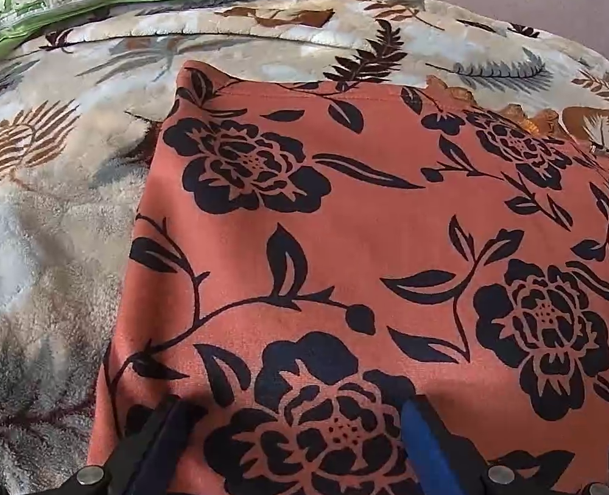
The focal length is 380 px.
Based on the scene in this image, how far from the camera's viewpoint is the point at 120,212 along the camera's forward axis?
0.582 feet

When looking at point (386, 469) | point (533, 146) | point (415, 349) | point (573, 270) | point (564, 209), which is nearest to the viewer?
point (386, 469)

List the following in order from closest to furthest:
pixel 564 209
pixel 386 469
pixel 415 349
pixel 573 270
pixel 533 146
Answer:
1. pixel 386 469
2. pixel 415 349
3. pixel 573 270
4. pixel 564 209
5. pixel 533 146

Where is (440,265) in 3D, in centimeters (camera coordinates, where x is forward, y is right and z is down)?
(14.1, 5.4, 0.6)

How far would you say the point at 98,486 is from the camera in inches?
2.33

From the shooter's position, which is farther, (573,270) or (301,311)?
(573,270)

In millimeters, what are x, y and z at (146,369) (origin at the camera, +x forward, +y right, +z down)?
(108, -51, 38)

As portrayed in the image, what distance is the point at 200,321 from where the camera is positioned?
4.77 inches

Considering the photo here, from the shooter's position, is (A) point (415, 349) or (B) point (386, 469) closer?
(B) point (386, 469)

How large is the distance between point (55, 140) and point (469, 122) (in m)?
0.287

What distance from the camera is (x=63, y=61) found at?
1.108ft

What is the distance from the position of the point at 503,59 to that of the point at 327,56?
9.24 inches

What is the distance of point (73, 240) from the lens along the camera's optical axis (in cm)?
16.6

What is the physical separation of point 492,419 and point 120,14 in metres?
0.577

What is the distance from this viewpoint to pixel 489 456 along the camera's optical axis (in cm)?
9.8

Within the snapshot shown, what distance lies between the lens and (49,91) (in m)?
0.292

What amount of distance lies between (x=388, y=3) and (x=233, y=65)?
31.4cm

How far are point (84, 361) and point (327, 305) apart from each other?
10.2 cm

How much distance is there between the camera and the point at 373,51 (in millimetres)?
330

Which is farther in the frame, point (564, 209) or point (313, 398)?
point (564, 209)

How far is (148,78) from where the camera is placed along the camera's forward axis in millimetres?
281

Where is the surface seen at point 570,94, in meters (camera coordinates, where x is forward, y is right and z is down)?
(0.361, 0.338, -0.211)

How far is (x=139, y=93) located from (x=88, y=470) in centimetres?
28.1
